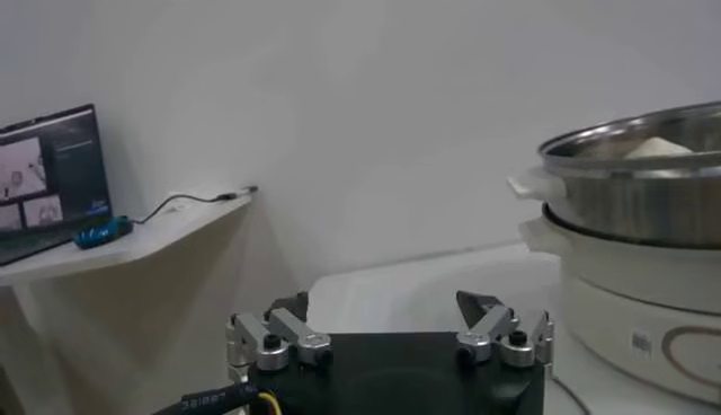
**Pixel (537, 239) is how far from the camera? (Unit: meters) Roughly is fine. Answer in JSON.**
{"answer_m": 0.39}

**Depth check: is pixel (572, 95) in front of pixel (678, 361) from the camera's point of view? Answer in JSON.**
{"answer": false}

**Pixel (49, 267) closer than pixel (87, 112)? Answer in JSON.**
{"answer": true}

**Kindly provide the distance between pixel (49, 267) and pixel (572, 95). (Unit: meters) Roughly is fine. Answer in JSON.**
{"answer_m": 0.87}

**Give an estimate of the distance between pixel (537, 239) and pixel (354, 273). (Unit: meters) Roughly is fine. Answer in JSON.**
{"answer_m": 0.46}

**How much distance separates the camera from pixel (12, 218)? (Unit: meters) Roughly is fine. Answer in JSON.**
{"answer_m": 0.80}

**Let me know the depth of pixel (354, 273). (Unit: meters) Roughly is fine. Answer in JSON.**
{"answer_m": 0.80}

